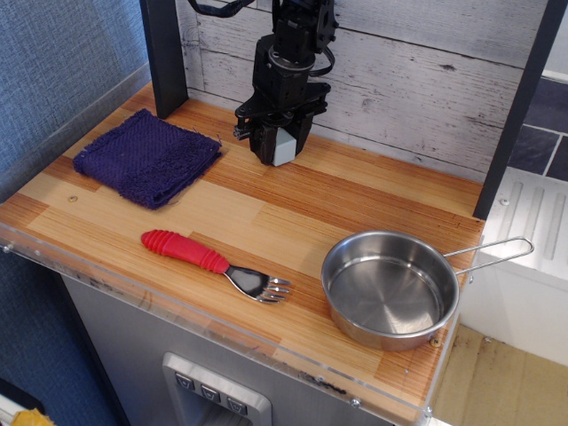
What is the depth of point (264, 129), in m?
0.48
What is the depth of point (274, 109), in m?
0.48
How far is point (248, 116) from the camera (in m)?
0.47
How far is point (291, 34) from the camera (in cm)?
43.0
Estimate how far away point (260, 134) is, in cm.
49.0
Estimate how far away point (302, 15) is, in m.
0.43
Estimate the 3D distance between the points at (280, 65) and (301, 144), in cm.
10.6
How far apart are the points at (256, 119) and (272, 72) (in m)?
0.04
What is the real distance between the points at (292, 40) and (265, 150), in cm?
10.9
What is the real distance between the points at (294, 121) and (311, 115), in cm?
1.8
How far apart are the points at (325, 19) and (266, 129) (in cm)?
10.7
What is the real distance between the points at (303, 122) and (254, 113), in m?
0.06
